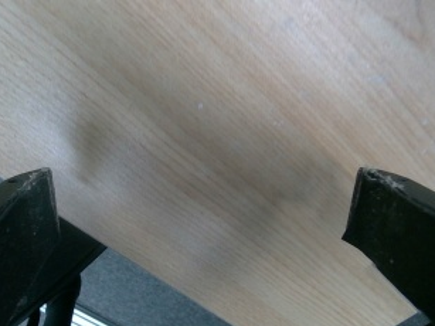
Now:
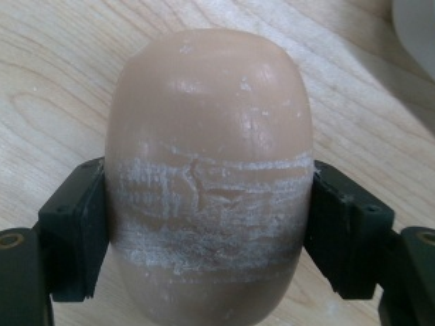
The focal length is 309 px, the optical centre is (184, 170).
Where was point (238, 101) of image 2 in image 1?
out of view
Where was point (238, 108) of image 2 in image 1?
out of view
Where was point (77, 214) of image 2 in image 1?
on the gripper
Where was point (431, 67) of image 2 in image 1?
out of view
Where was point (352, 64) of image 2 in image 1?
out of view
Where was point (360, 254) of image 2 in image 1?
on the gripper
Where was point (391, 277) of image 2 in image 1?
on the gripper
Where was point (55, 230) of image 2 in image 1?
on the gripper
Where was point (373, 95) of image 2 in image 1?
out of view
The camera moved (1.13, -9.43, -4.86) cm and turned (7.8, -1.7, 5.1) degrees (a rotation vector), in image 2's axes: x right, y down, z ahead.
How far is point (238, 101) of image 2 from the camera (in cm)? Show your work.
Match in image 1: out of view, so can't triangulate
Depth ≈ 6.9 cm
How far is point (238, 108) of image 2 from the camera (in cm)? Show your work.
Match in image 1: out of view, so can't triangulate
Depth ≈ 6.9 cm
